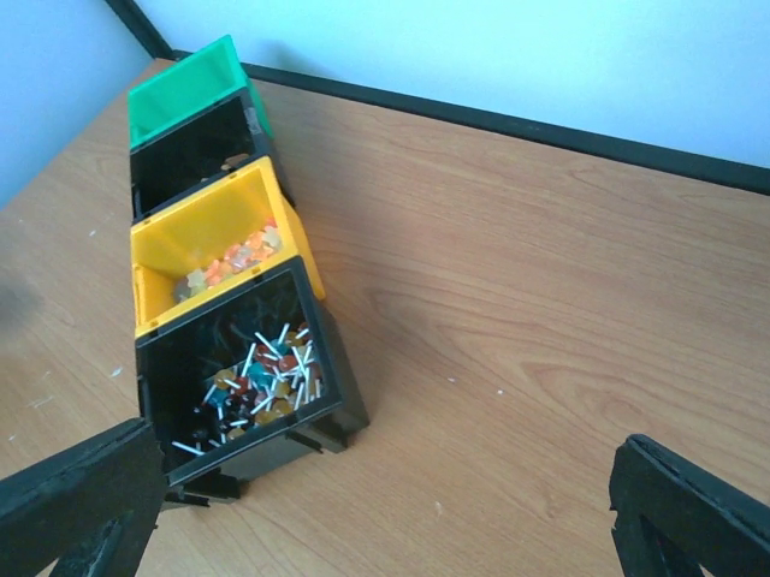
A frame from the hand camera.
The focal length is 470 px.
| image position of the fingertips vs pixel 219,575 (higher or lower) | higher |
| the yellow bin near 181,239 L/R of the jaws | left |
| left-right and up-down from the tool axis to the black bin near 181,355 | 17cm to the left, 13cm down |
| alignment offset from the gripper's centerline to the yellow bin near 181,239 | 20cm to the left, 8cm down |
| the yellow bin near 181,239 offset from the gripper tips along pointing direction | 34cm |
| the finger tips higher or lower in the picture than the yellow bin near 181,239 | lower |
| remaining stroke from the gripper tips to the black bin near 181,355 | 23cm |
